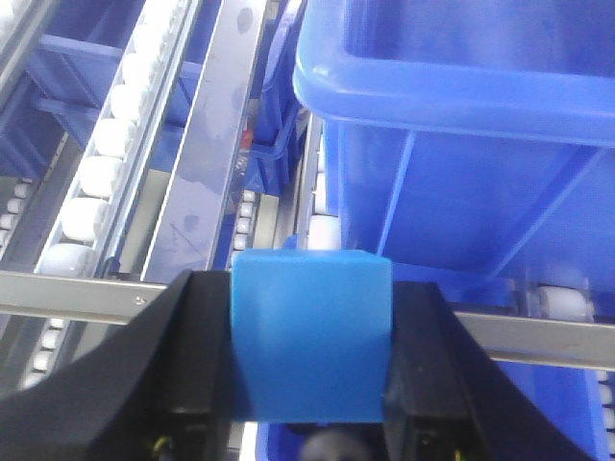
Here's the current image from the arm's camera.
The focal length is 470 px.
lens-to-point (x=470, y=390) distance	78 mm
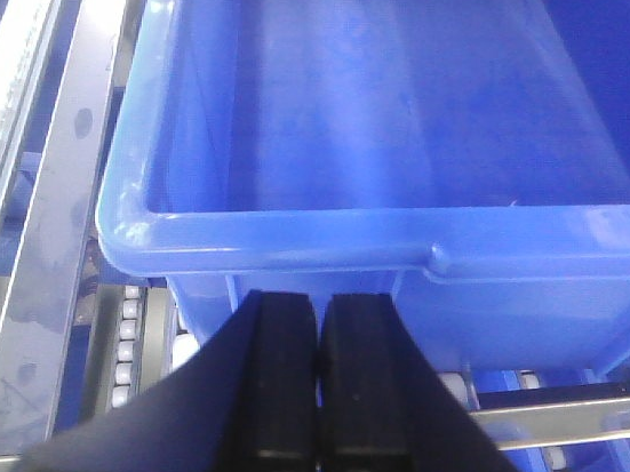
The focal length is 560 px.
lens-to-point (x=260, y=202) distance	412 mm
